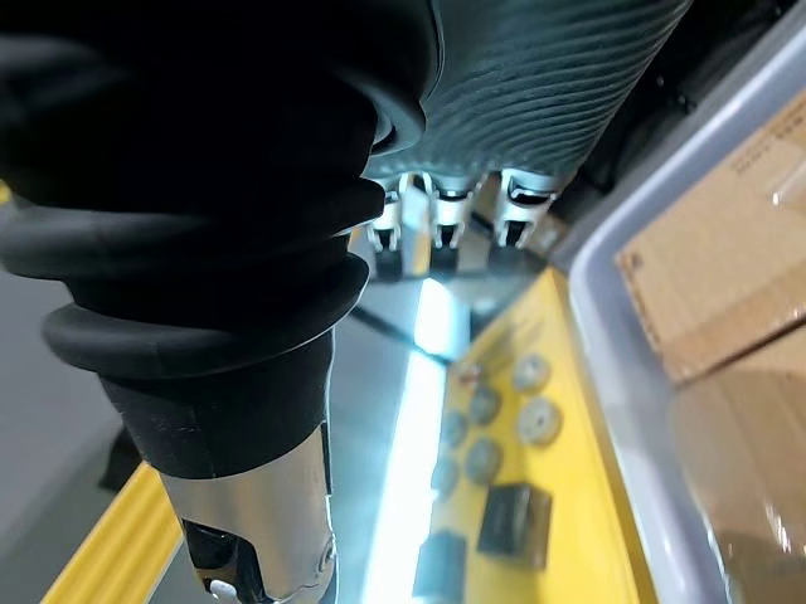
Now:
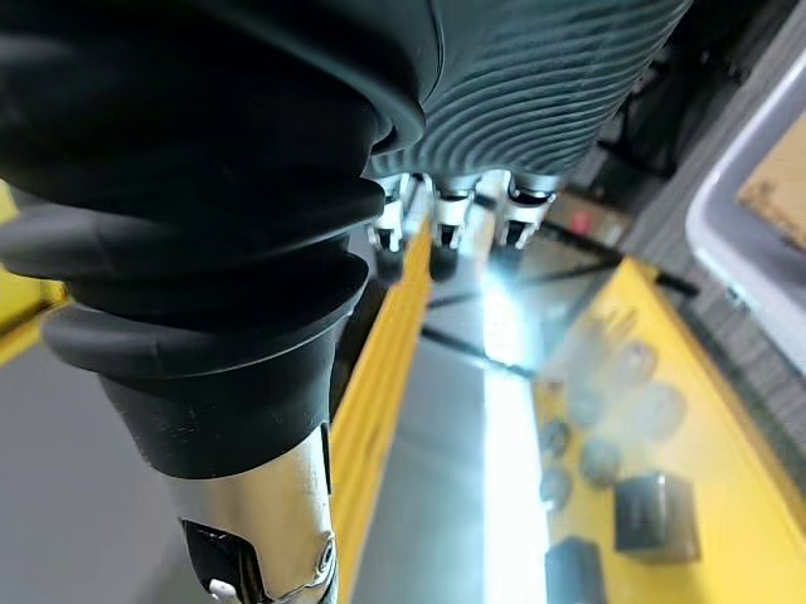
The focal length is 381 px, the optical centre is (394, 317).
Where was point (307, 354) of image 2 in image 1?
on the gripper
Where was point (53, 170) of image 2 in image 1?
on the gripper
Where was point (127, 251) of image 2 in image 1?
on the gripper
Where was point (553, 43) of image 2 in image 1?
on the gripper
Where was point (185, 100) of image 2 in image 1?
on the gripper
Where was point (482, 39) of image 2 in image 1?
on the gripper
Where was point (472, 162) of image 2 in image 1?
on the gripper
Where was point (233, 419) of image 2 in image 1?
on the gripper
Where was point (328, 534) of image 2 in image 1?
on the gripper
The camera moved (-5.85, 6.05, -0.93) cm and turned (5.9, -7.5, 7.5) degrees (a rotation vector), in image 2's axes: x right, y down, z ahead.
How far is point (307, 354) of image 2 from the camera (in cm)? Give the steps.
Match in image 1: it moves with the camera, so can't triangulate
Depth by eye ≈ 6.3 cm
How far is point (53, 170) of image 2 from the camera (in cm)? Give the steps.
Match in image 1: it moves with the camera, so can't triangulate
Depth by eye ≈ 4.2 cm
